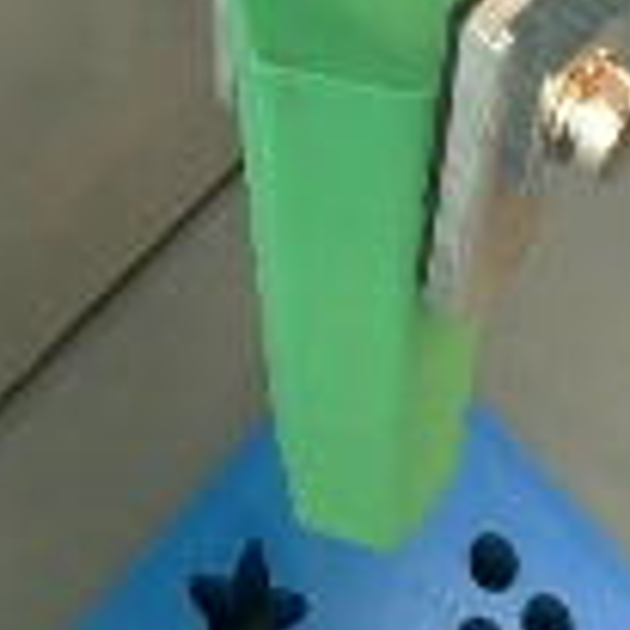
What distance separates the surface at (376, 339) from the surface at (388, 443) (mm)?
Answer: 23 mm.
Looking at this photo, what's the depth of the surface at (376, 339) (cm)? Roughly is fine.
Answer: 16 cm.
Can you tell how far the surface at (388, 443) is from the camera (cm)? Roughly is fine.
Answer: 17 cm.
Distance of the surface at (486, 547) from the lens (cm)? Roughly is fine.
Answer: 38 cm.
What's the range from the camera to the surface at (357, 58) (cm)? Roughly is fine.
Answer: 13 cm.
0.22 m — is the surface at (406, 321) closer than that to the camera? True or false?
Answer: True.
